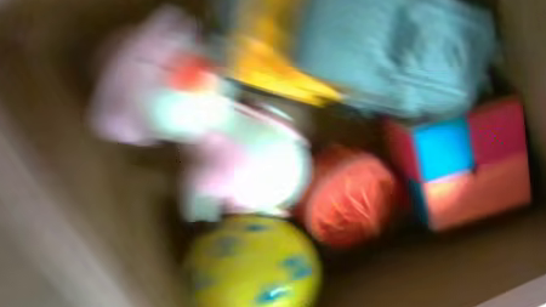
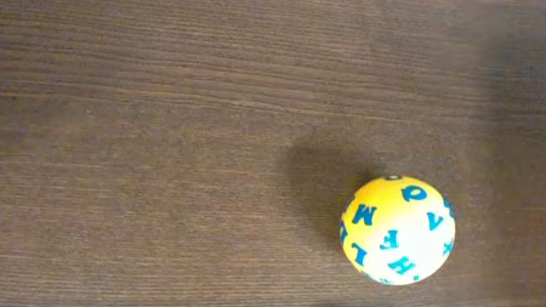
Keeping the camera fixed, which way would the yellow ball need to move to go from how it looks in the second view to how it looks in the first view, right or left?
left
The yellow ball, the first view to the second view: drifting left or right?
right
